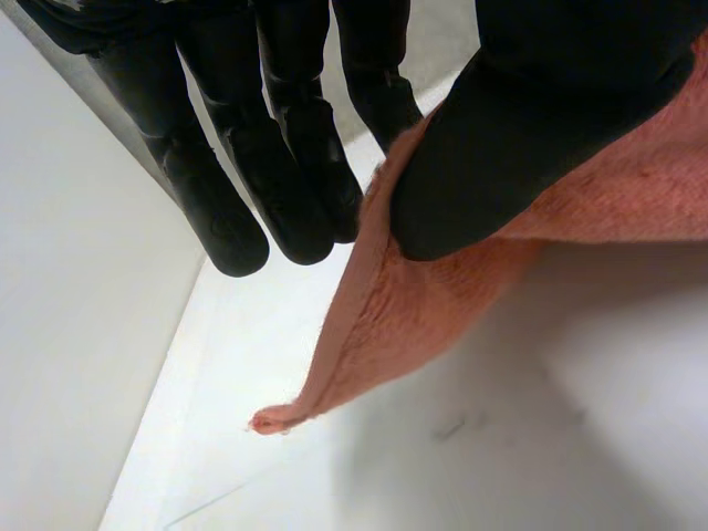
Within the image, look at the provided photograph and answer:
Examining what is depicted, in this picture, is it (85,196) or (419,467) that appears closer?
(419,467)

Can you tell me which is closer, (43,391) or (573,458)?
(573,458)

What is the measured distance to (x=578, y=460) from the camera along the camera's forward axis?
16.1 cm

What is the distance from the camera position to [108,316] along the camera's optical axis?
438 mm

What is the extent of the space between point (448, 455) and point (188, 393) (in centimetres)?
26.9

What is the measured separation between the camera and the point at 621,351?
18.5 cm

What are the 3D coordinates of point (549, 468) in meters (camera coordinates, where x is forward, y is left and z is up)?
(0.164, -0.074, -0.076)

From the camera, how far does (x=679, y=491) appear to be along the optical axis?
0.460ft

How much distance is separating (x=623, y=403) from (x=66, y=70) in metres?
0.745

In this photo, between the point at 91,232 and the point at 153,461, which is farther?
the point at 91,232

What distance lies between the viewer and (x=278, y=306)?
406 millimetres

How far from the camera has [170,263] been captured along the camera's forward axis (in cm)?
58.9

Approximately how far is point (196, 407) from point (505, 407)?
0.261 metres

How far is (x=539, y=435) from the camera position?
17.4cm

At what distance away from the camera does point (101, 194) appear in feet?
1.749

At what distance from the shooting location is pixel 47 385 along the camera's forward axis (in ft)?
1.123

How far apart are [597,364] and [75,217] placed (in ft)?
1.668

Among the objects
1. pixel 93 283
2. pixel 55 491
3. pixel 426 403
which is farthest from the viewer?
pixel 93 283

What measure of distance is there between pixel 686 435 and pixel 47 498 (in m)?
0.375

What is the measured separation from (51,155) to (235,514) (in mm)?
460

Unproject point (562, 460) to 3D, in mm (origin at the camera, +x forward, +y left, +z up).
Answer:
(163, -79, -73)

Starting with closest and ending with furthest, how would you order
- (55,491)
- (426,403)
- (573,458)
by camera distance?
(573,458)
(426,403)
(55,491)

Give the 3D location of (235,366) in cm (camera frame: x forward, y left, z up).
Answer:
(36.9, 10.2, -8.3)
